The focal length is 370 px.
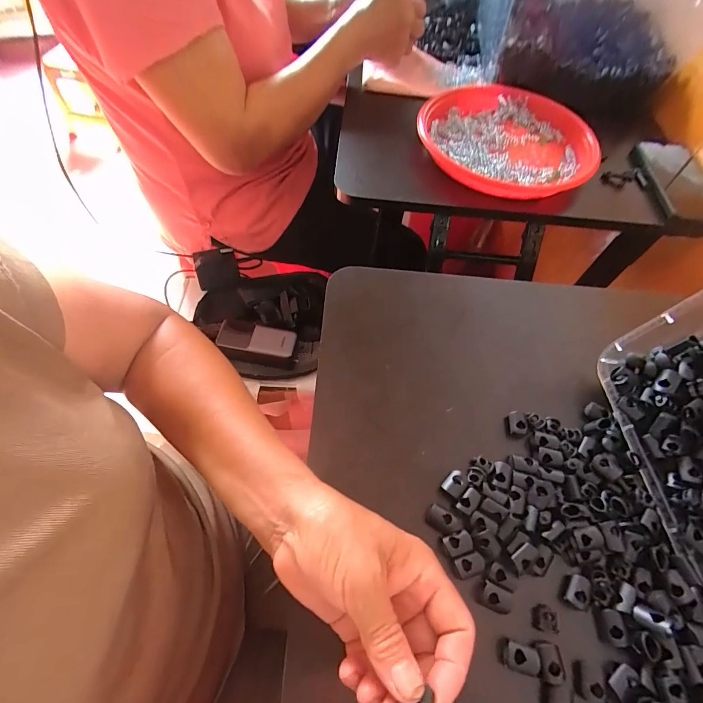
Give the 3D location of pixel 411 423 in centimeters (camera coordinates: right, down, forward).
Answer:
(5.0, 6.1, 31.4)

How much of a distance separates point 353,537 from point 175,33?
0.556 metres

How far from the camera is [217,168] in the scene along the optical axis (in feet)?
1.875

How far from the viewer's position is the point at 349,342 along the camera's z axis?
355 mm

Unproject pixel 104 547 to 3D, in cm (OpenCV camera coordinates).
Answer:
(-13.1, 10.4, 19.8)

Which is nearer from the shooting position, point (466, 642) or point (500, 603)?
point (466, 642)

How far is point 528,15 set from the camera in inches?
20.58

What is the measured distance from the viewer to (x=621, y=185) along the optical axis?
0.516 metres

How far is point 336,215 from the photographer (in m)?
0.655

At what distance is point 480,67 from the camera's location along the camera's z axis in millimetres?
626

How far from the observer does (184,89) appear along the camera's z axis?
463 millimetres

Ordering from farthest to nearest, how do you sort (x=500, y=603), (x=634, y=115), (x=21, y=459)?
(x=634, y=115) → (x=500, y=603) → (x=21, y=459)

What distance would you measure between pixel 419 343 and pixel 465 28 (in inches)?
26.27

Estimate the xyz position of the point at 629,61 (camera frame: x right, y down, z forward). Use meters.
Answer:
(0.430, -0.449, 0.578)

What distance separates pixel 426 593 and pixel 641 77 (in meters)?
0.733

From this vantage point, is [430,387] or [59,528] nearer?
[59,528]

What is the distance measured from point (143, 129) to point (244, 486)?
60.7cm

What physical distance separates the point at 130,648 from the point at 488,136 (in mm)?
651

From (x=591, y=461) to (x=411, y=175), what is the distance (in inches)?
15.26

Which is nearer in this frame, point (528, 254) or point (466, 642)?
point (466, 642)

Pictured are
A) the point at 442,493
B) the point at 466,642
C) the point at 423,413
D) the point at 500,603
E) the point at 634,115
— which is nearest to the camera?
the point at 466,642

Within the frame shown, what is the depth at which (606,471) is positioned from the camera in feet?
0.949

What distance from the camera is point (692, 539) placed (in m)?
0.261
